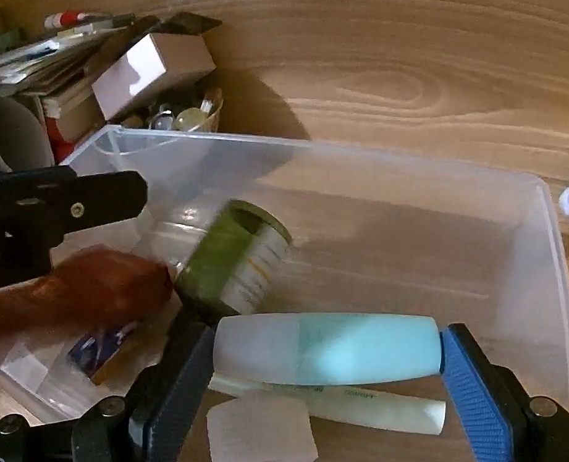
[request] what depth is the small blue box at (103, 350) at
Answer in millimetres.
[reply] 177mm
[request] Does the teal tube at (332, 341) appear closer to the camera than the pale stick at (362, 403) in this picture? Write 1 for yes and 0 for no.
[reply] 1
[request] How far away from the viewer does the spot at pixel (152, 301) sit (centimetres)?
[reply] 19cm
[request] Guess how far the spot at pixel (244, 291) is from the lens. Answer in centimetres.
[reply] 17cm
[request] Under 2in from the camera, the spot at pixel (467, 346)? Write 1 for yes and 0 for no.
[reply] 0
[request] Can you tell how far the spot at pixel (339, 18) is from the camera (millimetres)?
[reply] 240mm
